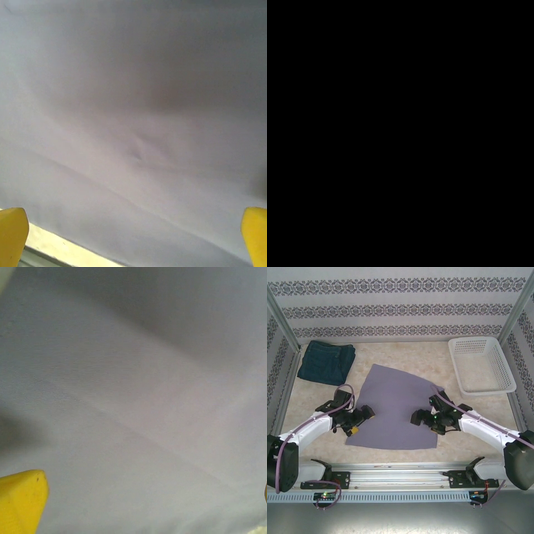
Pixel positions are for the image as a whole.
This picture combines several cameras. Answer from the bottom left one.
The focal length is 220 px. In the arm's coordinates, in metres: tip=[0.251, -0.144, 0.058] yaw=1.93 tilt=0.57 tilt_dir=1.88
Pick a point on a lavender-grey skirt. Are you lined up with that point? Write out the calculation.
Lavender-grey skirt: at (164, 390)
Going straight down, the gripper lands at: (113, 429)
Error right in the picture ≈ 0.035 m
Error up in the picture ≈ 0.018 m
Picture right, in the arm's axes = (cos(yaw), sin(yaw)) = (cos(1.93), sin(1.93)) = (-0.352, 0.936)
Picture up, in the arm's axes = (-sin(yaw), cos(yaw)) = (-0.936, -0.352)
Move = error right · picture right + error up · picture up = 0.035 · (-0.352, 0.936) + 0.018 · (-0.936, -0.352) = (-0.029, 0.026) m
New position = tip + move = (0.251, -0.144) + (-0.029, 0.026) = (0.222, -0.118) m
Distance to move = √((-0.029)² + 0.026²) = 0.039 m
Lined up (within 0.02 m)? 0.039 ≥ 0.02, so no
